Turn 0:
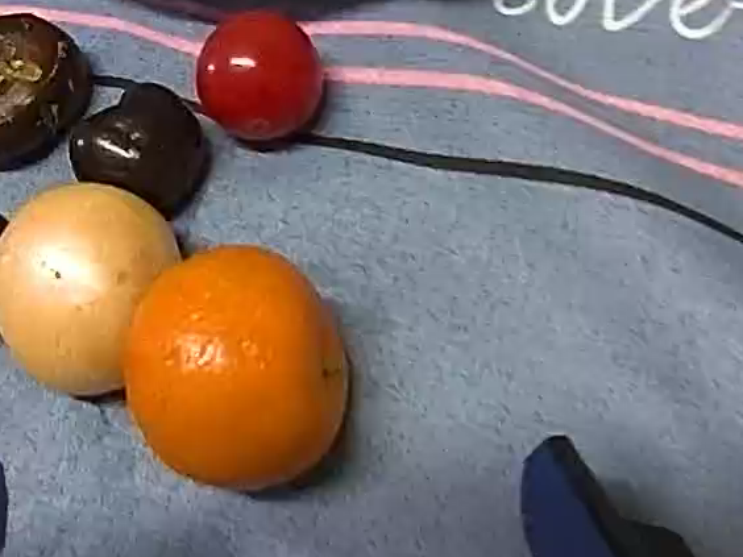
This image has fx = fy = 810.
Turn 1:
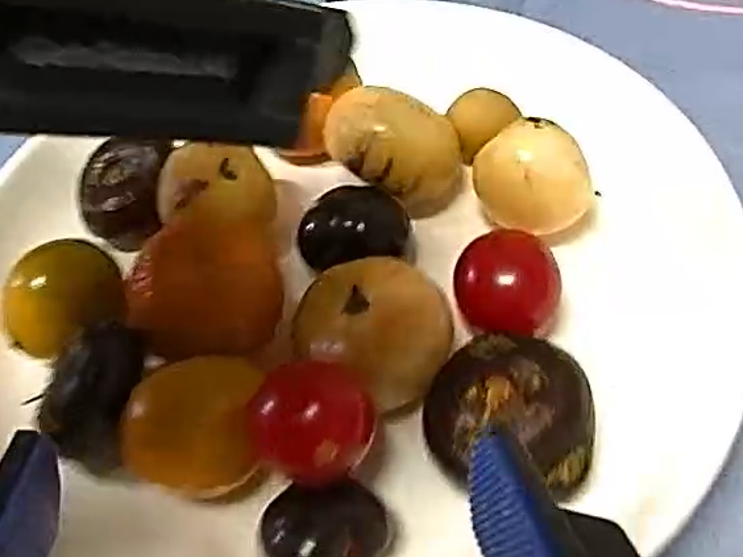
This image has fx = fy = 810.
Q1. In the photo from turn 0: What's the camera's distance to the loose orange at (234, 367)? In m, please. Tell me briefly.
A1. The estimated depth of the loose orange at (234, 367) from the camera is 0.13m.

